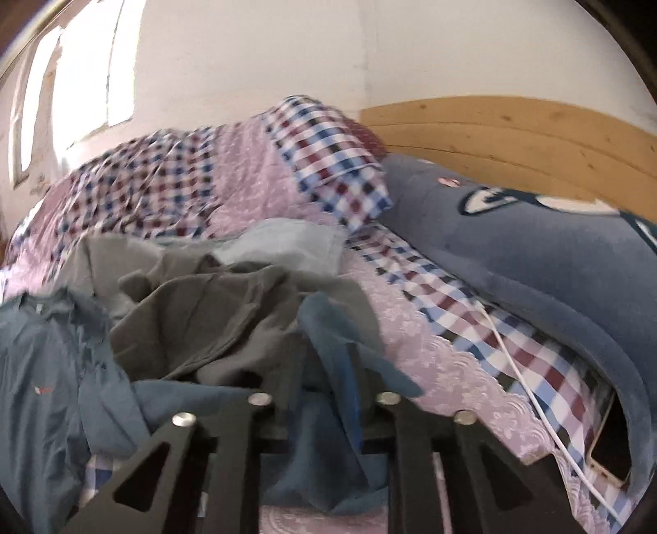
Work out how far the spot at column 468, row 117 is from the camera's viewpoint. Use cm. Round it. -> The camera is 53 cm from the spot at column 468, row 117.
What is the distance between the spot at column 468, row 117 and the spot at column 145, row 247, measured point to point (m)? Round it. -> About 0.87 m.
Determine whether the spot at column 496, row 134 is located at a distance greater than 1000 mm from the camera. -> no
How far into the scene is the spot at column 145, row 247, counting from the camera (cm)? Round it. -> 38 cm or so.
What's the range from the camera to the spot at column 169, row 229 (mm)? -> I'd say 469 mm.
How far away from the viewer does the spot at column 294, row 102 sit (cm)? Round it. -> Somewhere near 51 cm.
